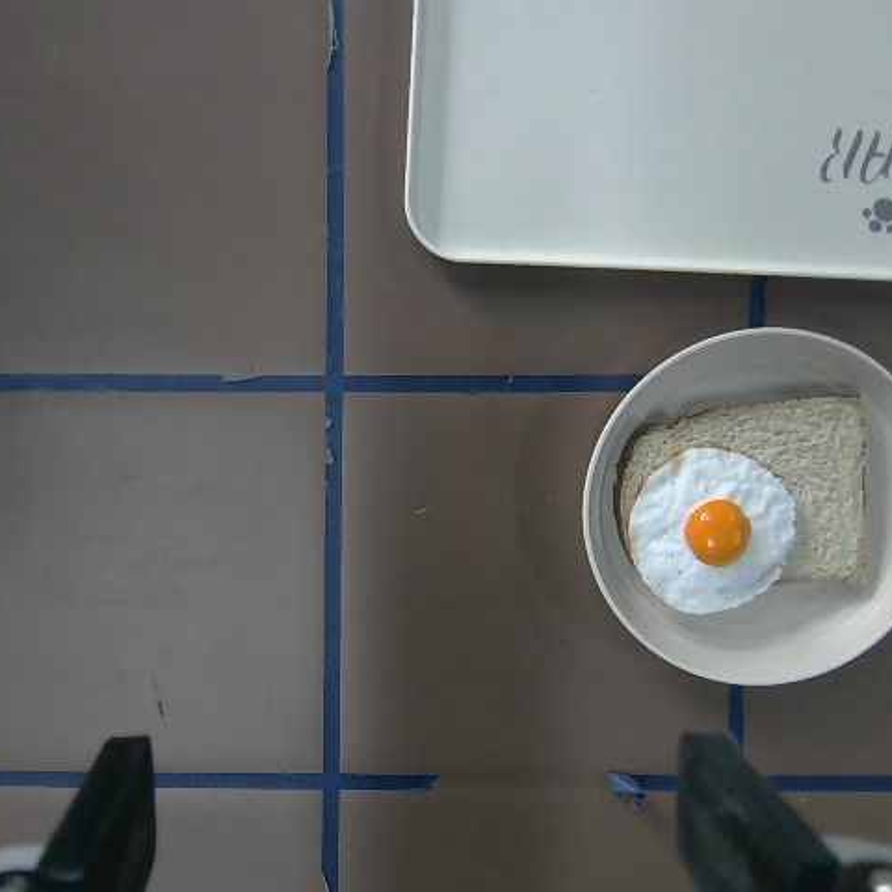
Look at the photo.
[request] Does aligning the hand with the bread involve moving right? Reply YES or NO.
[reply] YES
